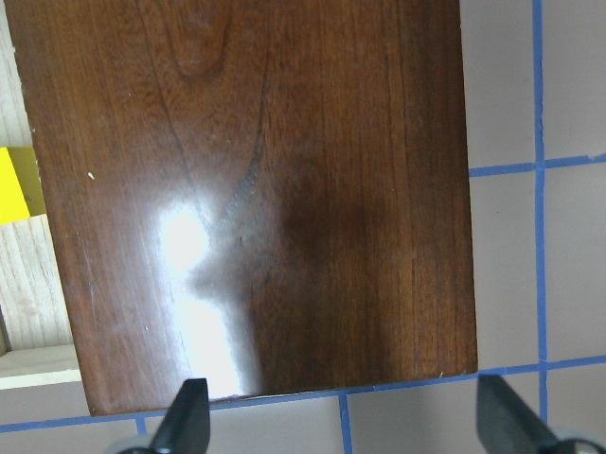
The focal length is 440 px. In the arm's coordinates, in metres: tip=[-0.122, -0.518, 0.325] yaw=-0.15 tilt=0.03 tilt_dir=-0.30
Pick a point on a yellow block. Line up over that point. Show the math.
Yellow block: pixel (13, 207)
Spot straight below the gripper: (320, 296)
Error right in the picture: about -0.209 m
Error up in the picture: about 0.059 m
Picture right, in the arm's axes = (cos(yaw), sin(yaw)) = (cos(-0.15), sin(-0.15)) = (0.989, -0.149)
Picture up, in the arm's axes = (-sin(yaw), cos(yaw)) = (0.149, 0.989)
Move = error right * picture right + error up * picture up = -0.209 * (0.989, -0.149) + 0.059 * (0.149, 0.989) = (-0.198, 0.089) m
New position = tip + move = (-0.122, -0.518) + (-0.198, 0.089) = (-0.320, -0.429) m
Distance to move = sqrt((-0.198)^2 + 0.089^2) = 0.217 m
Lined up to begin with (within 0.02 m)? 0.217 >= 0.02, so no
